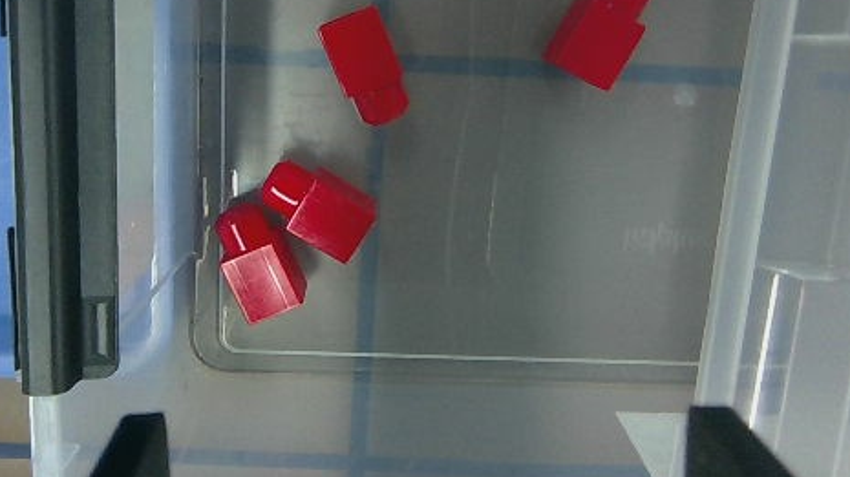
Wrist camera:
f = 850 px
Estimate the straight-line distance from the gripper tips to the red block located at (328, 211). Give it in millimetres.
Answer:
Around 262 millimetres to the red block located at (328, 211).
